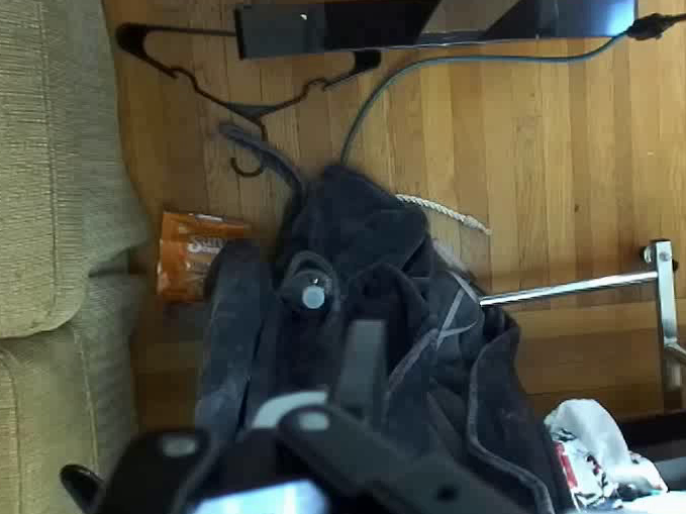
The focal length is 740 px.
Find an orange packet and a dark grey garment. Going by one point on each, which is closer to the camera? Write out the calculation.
Orange packet: at (197, 233), depth ~ 119.1 cm
Dark grey garment: at (449, 410), depth ~ 93.4 cm
Compare the depths: 93.4 < 119.1
Closer: dark grey garment
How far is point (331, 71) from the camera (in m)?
1.210
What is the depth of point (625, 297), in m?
1.335
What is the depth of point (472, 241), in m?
1.285
